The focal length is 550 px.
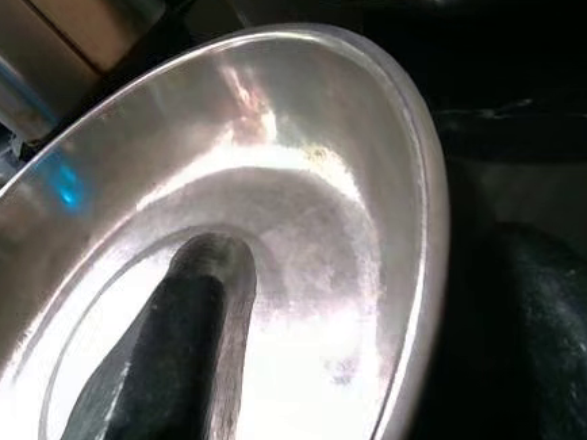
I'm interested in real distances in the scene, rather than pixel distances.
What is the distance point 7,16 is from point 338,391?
0.23 meters

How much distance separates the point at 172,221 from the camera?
0.600 ft

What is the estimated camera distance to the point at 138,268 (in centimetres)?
17.9

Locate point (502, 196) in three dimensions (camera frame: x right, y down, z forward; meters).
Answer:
(0.049, -0.005, 0.127)

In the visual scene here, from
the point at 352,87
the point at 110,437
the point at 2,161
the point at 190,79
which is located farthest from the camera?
the point at 2,161

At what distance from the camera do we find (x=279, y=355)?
127 mm

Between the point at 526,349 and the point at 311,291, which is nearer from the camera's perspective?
the point at 526,349

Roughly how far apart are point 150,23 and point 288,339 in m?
0.22

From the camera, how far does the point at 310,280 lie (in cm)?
13.5

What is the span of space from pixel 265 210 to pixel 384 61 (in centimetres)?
6.3

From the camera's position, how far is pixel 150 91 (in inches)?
7.32

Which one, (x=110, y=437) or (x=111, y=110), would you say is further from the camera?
(x=111, y=110)

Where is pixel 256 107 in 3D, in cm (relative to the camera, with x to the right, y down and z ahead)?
(-1.2, -3.5, 16.7)

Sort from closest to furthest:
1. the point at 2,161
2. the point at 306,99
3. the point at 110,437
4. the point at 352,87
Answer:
1. the point at 110,437
2. the point at 352,87
3. the point at 306,99
4. the point at 2,161

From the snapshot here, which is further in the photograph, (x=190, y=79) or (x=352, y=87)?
(x=190, y=79)

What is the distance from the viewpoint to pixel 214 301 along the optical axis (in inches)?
2.89

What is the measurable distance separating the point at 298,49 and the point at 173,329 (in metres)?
0.10

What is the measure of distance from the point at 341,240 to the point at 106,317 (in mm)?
91

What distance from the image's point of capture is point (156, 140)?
19.4 centimetres

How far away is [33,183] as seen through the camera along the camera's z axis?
0.20 meters

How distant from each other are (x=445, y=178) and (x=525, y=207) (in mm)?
47

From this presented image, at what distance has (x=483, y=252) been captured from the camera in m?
0.09

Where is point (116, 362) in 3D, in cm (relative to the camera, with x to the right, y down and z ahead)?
(-2.2, 1.8, 6.6)
